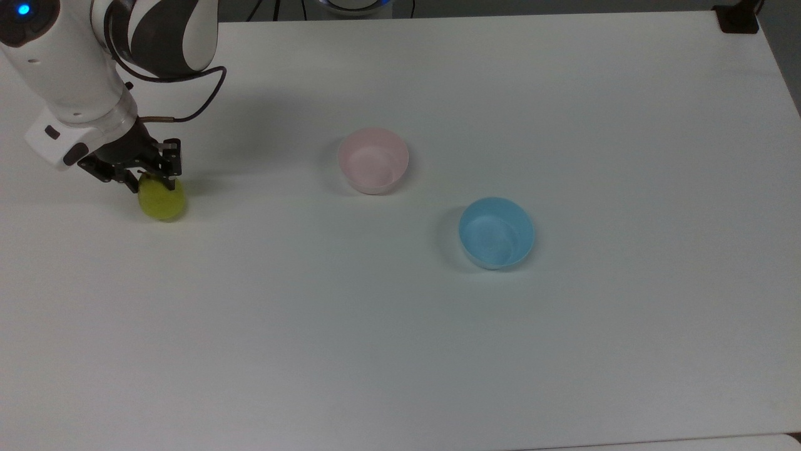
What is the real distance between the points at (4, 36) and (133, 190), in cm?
34.1
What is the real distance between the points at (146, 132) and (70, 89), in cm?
15.6
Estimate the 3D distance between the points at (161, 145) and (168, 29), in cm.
23.0
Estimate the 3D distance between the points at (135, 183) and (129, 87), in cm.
20.0
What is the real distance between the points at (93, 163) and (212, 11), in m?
0.305
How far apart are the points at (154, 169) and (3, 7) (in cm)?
28.9
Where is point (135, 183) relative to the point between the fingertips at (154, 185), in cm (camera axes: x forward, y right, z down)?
-0.7, -2.6, -0.1
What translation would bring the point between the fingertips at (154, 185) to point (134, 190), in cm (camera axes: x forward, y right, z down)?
-1.4, -2.4, 0.9
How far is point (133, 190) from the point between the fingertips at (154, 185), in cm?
3.0
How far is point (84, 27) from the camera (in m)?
0.583
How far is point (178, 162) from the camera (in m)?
0.800
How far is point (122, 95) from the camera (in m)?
0.663
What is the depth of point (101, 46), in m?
0.630
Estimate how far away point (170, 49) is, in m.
0.598
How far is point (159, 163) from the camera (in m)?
0.810
